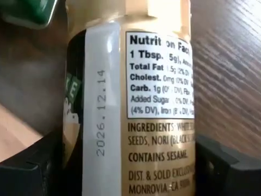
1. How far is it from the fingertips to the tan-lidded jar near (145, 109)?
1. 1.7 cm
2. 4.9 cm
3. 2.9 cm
2. 4.9 cm
